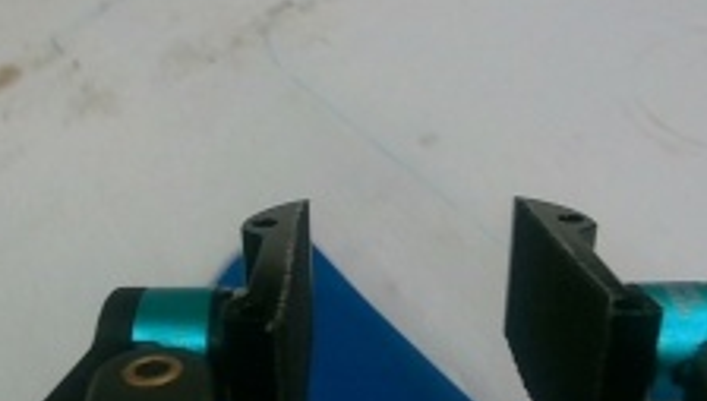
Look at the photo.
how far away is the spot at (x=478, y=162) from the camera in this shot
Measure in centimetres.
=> 20.2 centimetres.
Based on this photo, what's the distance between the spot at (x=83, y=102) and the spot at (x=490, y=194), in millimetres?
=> 144 millimetres.
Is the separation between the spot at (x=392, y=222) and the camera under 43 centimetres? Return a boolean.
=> True
